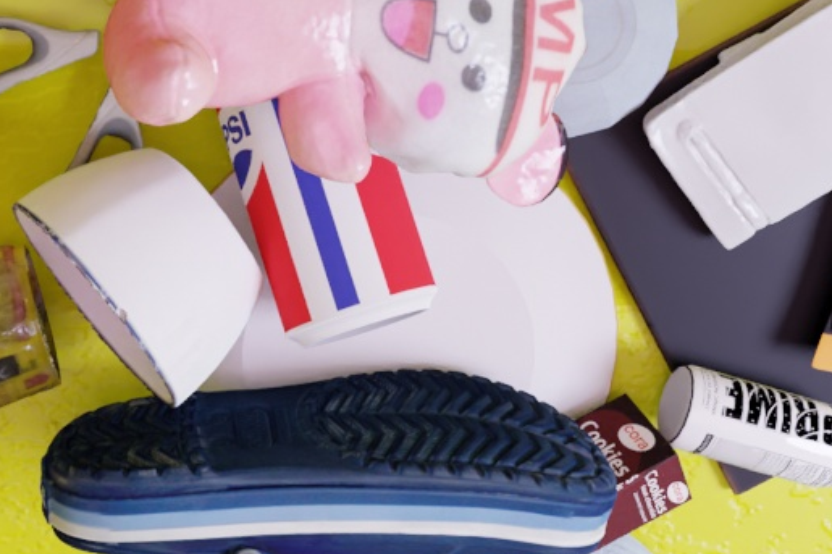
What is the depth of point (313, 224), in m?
0.62
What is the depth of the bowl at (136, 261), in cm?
65.7
